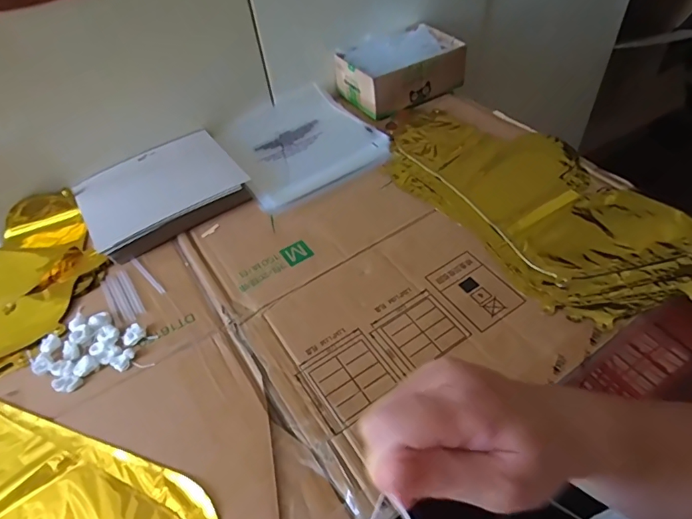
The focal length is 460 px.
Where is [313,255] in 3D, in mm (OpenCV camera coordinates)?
(-40, -5, 566)

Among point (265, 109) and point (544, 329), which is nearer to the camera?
point (544, 329)

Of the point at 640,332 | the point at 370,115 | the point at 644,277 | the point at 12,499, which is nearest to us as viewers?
the point at 12,499

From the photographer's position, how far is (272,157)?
70.1 cm

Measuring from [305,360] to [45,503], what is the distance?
0.832ft

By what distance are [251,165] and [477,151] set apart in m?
0.346

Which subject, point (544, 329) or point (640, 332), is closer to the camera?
point (544, 329)

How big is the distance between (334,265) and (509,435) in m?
0.370

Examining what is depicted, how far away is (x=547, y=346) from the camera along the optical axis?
46.2cm

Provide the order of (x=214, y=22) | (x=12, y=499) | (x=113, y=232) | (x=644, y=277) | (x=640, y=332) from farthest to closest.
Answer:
(x=640, y=332)
(x=214, y=22)
(x=113, y=232)
(x=644, y=277)
(x=12, y=499)

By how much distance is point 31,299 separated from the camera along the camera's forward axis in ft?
1.816

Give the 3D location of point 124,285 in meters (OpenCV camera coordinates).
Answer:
(-0.272, 0.031, 0.563)

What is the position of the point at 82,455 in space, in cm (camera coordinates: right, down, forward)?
(-24.1, 18.0, 42.1)

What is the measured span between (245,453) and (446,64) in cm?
64.7

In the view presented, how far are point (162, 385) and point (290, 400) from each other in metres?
0.134

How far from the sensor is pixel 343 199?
630 mm

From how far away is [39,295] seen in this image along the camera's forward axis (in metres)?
0.556

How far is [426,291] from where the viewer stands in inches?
20.35

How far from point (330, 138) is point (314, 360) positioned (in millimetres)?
390

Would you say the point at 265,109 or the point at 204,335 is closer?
the point at 204,335

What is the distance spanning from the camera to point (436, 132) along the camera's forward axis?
2.382ft

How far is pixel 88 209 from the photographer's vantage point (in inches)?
24.76

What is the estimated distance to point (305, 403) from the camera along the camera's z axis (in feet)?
1.454
